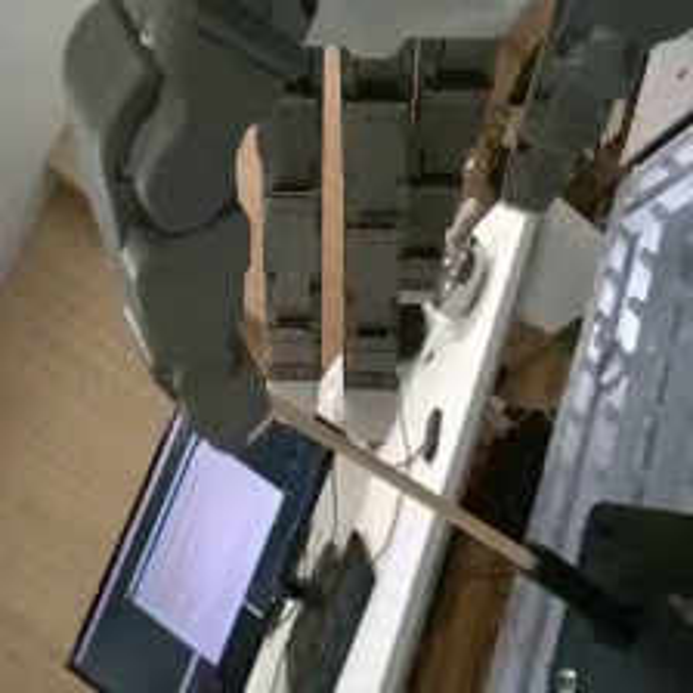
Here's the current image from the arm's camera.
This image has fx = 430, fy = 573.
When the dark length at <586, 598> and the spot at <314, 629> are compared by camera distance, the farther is the spot at <314, 629>.
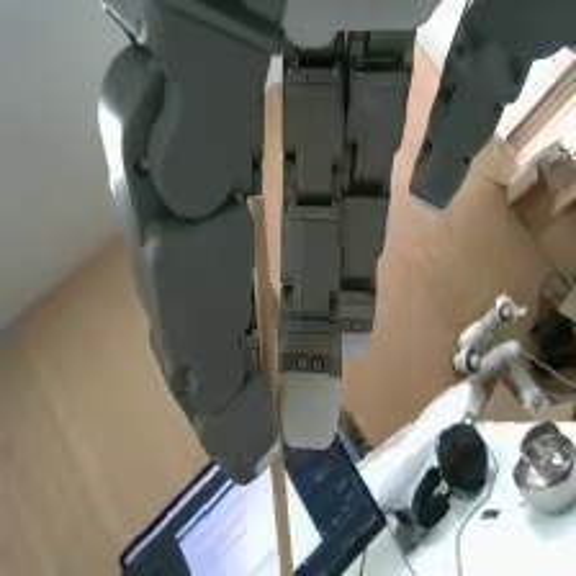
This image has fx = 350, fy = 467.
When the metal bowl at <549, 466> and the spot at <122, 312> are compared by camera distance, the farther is the spot at <122, 312>.
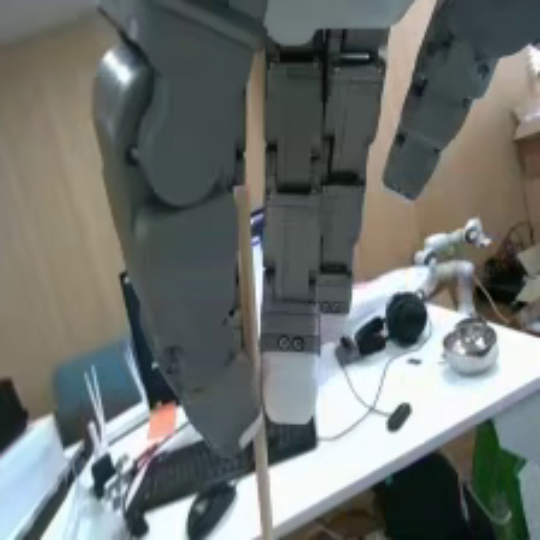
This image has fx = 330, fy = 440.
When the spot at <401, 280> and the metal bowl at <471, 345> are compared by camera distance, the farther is the spot at <401, 280>.
